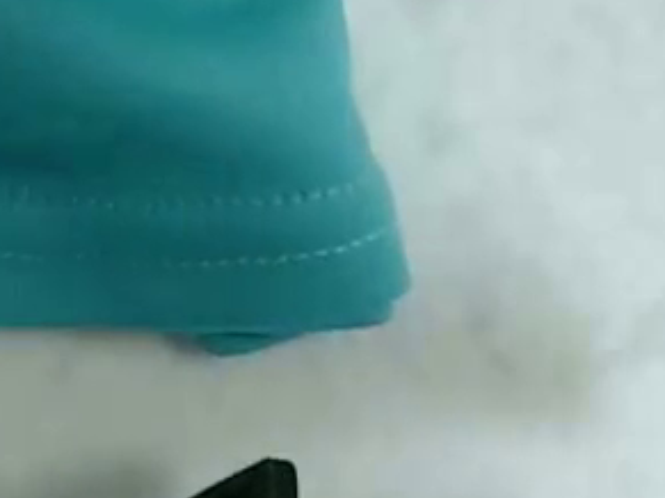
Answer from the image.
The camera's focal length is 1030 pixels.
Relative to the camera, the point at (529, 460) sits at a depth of 0.142 m.
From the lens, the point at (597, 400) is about 0.144 m away.
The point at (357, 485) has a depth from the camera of 0.139 m.
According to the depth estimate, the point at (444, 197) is 0.143 m from the camera.
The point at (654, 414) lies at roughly 0.145 m from the camera.
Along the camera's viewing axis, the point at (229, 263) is 0.134 m out.
